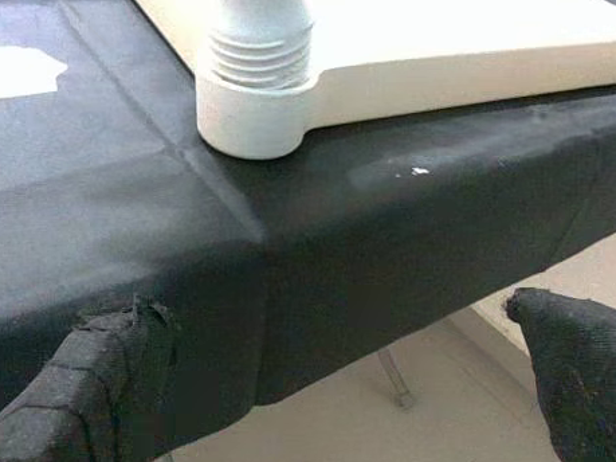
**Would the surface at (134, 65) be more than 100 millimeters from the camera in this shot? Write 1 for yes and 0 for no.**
1

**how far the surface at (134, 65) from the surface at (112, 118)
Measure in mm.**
50

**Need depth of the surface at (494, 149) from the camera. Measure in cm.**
28.9

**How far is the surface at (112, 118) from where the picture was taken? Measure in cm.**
24.2

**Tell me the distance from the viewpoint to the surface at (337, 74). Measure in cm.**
25.4

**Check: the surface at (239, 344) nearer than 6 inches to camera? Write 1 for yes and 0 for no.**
0

